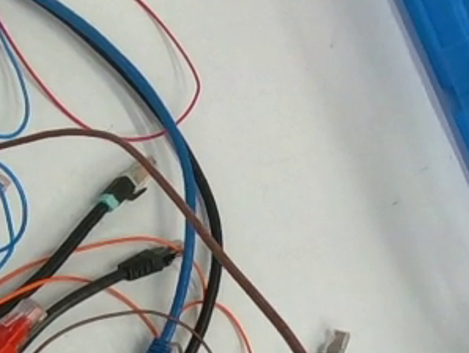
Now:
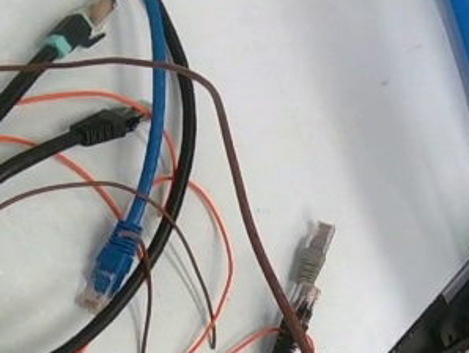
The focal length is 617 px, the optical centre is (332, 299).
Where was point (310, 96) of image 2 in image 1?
[326, 221]
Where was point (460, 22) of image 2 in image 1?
[467, 143]
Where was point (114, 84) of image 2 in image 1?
[154, 228]
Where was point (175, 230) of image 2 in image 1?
[203, 345]
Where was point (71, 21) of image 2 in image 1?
[119, 182]
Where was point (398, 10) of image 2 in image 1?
[407, 139]
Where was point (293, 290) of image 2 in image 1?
out of view
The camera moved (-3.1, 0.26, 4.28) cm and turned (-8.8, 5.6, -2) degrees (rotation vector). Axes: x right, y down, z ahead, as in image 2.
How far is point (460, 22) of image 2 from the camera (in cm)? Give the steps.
In image 1: (467, 143)
Lens distortion: small
Without the rotation = (467, 143) rotated by (8.8, -5.6, 2) degrees = (417, 45)
Parallax in x = 417 − 460 = -43 px
Pixels from centre = 417 − 332 = 85 px
Depth = (focal length × move right − pixels from centre × move ahead) / parallax = (617 × (-3.1) − 85 × 4.28) / (-43) = (-1912.7 − 363.8) / (-43) = -2276.5 / (-43) = 52.9 cm
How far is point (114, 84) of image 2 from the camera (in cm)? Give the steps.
In image 1: (154, 228)
Lens distortion: small
Without the rotation = (154, 228) rotated by (8.8, -5.6, 2) degrees = (84, 117)
Parallax in y = 117 − 84 = 33 px
Pixels from centre = 117 − 299 = -182 px
Depth = (focal length × move down − pixels from centre × move ahead) / parallax = (617 × 0.26 − (-182) × 4.28) / 33 = (160.42 − (-778.96)) / 33 = 939.38 / 33 = 28.5 cm
